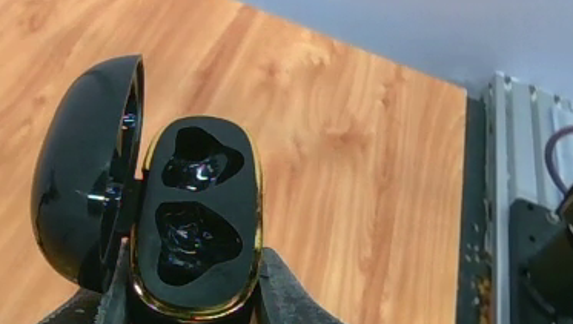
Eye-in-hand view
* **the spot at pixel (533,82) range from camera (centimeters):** 80
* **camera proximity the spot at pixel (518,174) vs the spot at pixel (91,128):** spot at pixel (91,128)
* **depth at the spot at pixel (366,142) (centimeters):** 63
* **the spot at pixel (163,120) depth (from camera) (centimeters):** 56
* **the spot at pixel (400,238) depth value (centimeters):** 56
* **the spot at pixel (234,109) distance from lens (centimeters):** 60
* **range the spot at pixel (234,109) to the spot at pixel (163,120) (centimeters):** 7
